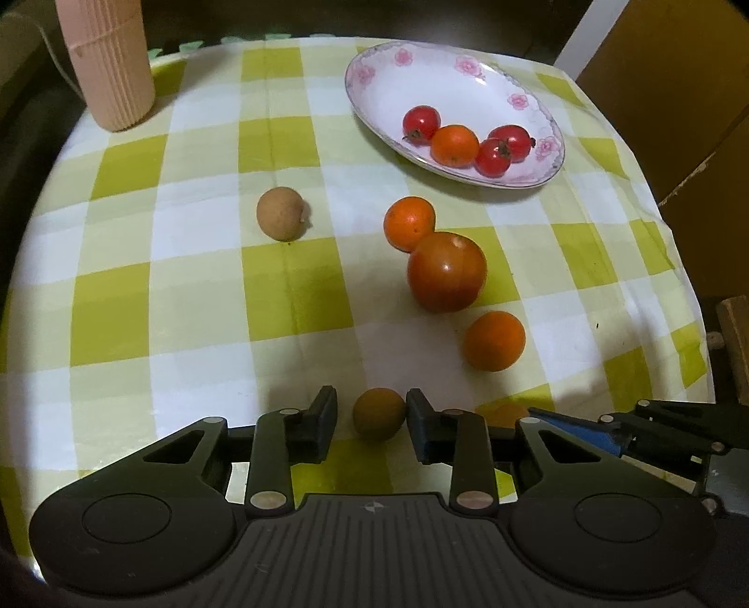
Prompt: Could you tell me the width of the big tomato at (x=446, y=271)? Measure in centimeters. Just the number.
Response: 4.3

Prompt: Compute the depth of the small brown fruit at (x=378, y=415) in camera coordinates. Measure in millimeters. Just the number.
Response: 154

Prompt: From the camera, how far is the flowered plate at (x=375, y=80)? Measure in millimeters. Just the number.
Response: 239

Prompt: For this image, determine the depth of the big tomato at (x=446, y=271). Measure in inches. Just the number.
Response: 6.7

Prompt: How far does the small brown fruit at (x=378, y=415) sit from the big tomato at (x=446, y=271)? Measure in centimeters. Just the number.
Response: 7.7

